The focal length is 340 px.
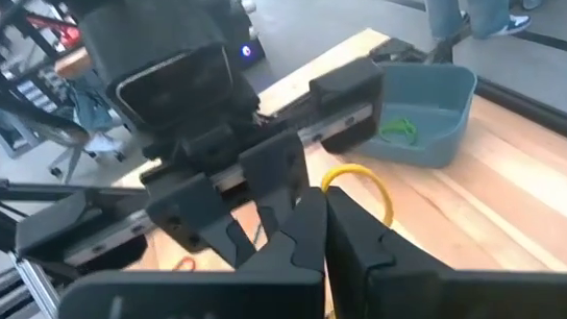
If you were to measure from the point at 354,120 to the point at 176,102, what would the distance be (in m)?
0.091

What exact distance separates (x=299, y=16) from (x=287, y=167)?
2.842 meters

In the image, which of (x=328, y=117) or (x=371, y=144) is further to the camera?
(x=371, y=144)

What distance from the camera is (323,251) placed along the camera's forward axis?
0.224ft

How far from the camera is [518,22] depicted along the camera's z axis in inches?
67.68

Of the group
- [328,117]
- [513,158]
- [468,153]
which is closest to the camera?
[328,117]

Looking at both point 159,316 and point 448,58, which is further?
point 448,58

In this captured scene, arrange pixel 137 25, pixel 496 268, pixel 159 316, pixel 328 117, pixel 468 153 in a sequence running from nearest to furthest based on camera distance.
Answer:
pixel 159 316 → pixel 137 25 → pixel 328 117 → pixel 496 268 → pixel 468 153

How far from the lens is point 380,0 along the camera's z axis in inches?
95.35

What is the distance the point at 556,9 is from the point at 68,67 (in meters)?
2.424

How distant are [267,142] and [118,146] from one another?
248.1 centimetres

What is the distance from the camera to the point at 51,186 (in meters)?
0.498

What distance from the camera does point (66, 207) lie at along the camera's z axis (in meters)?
0.149

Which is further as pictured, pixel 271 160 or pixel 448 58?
pixel 448 58

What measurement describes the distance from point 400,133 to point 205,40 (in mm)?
453

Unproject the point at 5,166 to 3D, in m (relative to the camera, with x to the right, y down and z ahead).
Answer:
(-2.304, 0.056, 2.818)

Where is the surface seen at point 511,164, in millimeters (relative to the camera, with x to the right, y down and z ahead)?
(296, 6, 433)

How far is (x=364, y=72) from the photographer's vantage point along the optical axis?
0.541ft

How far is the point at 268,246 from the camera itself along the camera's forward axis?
0.070 m

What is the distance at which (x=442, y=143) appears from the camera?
1.372 ft

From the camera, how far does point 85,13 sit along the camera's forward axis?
0.134 meters

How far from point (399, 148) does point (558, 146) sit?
197mm

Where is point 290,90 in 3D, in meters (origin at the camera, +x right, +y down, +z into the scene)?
(0.015, -0.148, 0.722)
